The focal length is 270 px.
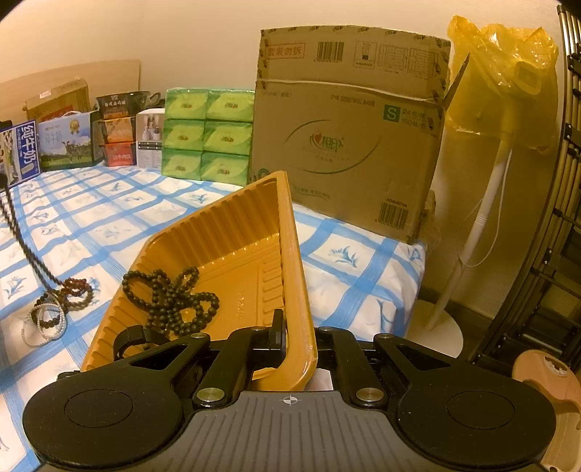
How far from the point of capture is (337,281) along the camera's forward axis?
38.2 centimetres

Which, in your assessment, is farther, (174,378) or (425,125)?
(425,125)

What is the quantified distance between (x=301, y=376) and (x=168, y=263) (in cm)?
30.9

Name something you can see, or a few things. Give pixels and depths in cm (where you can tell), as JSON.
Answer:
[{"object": "strand", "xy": [26, 250]}, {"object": "dark bead necklace", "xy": [171, 294]}, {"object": "white pearl bracelet", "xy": [40, 327]}, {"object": "bed", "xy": [109, 225], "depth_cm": 44.2}, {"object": "orange tray", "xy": [294, 254], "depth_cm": 15.2}]

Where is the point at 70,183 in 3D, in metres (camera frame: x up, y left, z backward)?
(0.209, 0.682, -0.616)

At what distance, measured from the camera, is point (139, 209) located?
0.51 meters

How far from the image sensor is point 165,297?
0.29m

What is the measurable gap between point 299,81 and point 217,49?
107.3cm

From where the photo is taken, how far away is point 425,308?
98.2 cm

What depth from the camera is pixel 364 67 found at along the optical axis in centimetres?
39.3

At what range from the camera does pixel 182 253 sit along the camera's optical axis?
0.35 m

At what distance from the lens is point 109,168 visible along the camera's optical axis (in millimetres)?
747

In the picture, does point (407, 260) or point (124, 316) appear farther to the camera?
point (407, 260)

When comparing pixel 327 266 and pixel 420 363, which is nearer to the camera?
pixel 420 363

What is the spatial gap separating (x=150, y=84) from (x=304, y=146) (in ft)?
5.57

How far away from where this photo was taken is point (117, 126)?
70.5 centimetres

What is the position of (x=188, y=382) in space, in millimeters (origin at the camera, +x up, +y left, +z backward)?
(-37, 29, -66)

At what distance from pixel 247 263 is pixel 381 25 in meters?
0.98
